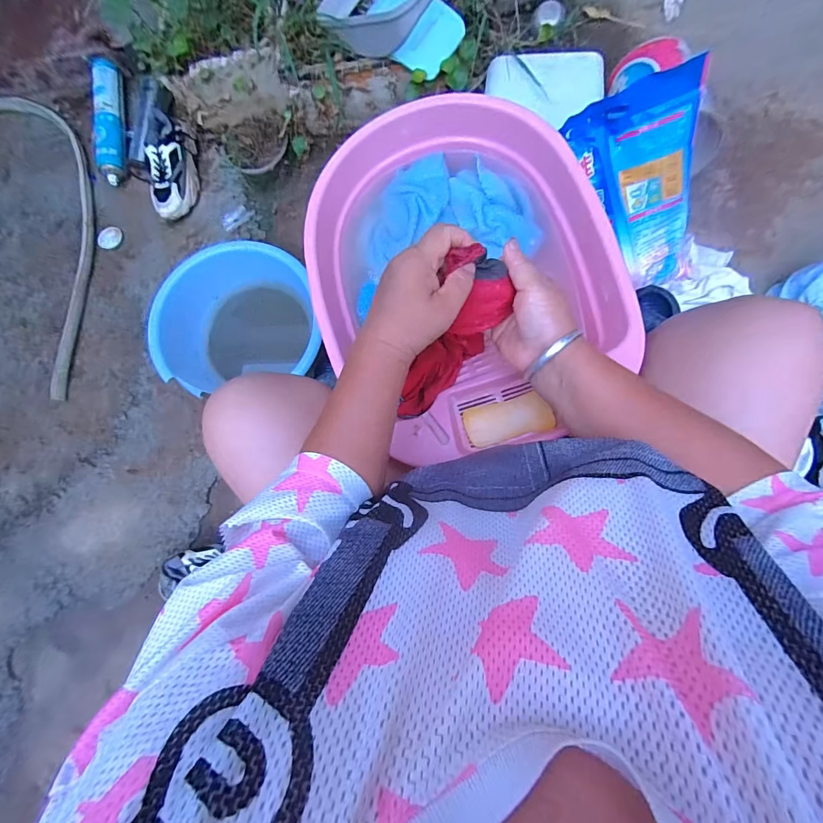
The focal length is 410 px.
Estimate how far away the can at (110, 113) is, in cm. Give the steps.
Opposite edges: (105, 57), (111, 185)
True size across the line of sight ≈ 31.0 cm
Size in the image = √((111 − 105)² + (185 − 57)²) = 128 px
Distance from the camera = focal length × true size / size in the image = 410 × 31.0 / 128 = 99.3 cm
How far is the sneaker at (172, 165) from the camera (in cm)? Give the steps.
Opposite edges: (158, 108), (174, 221)
True size across the line of sight ≈ 26.9 cm
Size in the image = √((174 − 158)² + (221 − 108)²) = 114 px
Distance from the camera = focal length × true size / size in the image = 410 × 26.9 / 114 = 96.7 cm
